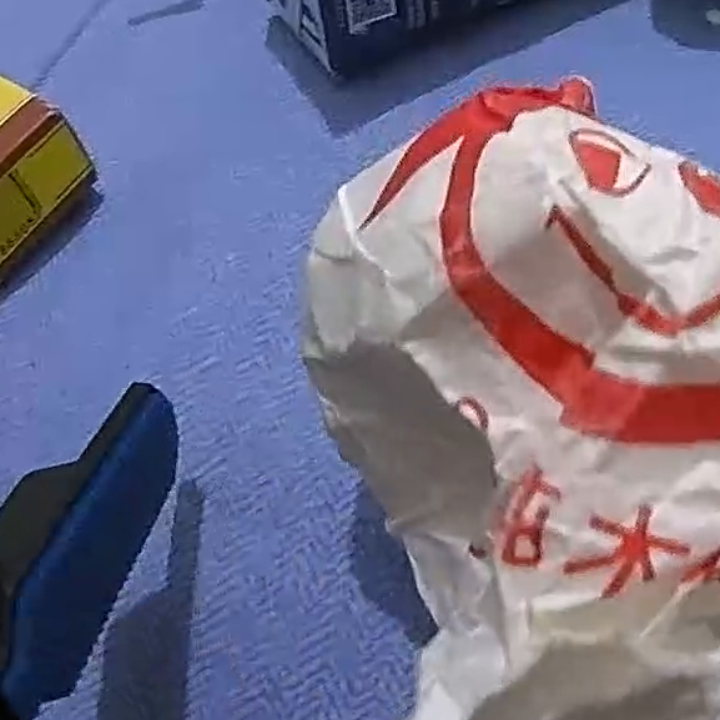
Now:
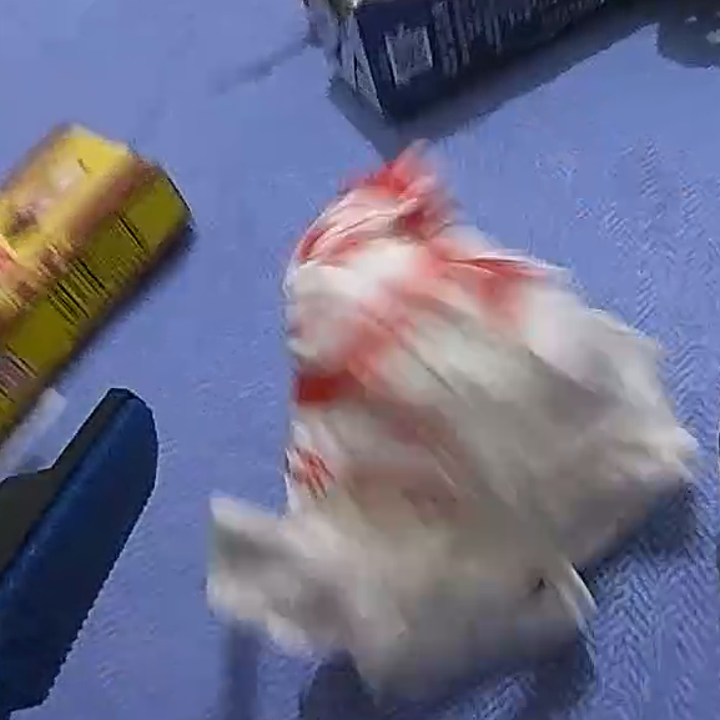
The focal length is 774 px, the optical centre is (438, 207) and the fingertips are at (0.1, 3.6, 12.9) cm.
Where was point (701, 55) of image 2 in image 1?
[701, 35]
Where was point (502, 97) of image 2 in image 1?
[476, 58]
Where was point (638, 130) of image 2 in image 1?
[629, 107]
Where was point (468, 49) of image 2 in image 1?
[438, 0]
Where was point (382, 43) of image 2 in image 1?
out of view
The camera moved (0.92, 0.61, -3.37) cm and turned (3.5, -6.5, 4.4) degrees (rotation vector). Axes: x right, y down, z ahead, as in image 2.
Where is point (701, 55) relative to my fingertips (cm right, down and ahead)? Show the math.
Match in image 1: (701, 35)
Lens distortion: noticeable, but triangulation still works here
Corrected for the turn = (701, 35) rotated by (-3.5, 6.5, -4.4) degrees = (786, 54)
Shift in x = 786 - 701 = 85 px
Pixels from centre = 786 - 438 = 348 px
Depth = (focal length * move right - pixels from centre * move ahead) / shift = (774 * 0.92 - 348 * (-3.37)) / 85 = (712.08 - (-1172.76)) / 85 = 1884.84 / 85 = 22.2 cm
Right of the camera ≈ 8.0 cm
Down from the camera ≈ -4.6 cm
Offset = (right, down, depth) - fingertips = (8.0, -4.6, 22.2) - (0.1, 3.6, 12.9) = (7.9, -8.2, 9.3) cm
Would the fingertips close on that exact spot? no
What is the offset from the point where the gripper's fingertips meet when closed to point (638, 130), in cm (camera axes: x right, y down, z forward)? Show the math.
Match in image 1: (629, 107)
Lens distortion: small
Corrected for the turn = (629, 107) rotated by (-3.5, 6.5, -4.4) degrees = (717, 134)
Shift in x = 717 - 638 = 79 px
Pixels from centre = 717 - 438 = 279 px
Depth = (focal length * move right - pixels from centre * move ahead) / shift = (774 * 0.92 - 279 * (-3.37)) / 79 = (712.08 - (-940.23)) / 79 = 1652.31 / 79 = 20.9 cm
Right of the camera ≈ 5.5 cm
Down from the camera ≈ -2.2 cm
Offset = (right, down, depth) - fingertips = (5.5, -2.2, 20.9) - (0.1, 3.6, 12.9) = (5.4, -5.8, 8.0) cm
Would the fingertips close on that exact spot? no
